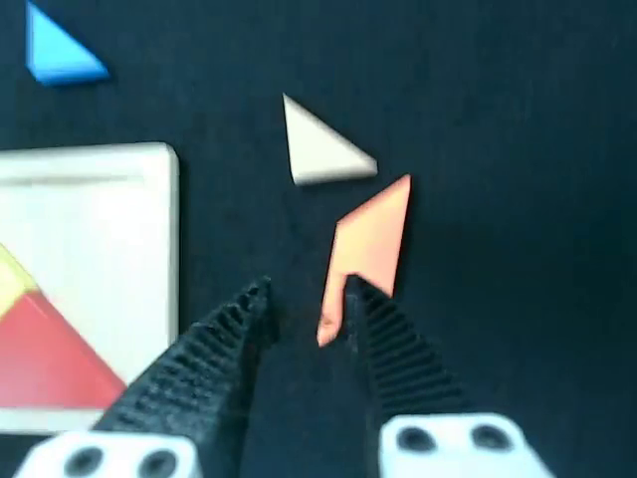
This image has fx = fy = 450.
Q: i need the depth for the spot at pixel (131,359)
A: 7.7 in.
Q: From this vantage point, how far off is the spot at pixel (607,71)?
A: 7.4 in.
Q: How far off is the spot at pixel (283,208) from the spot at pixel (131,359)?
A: 3.6 in.
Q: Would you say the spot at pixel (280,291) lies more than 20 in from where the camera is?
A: No.
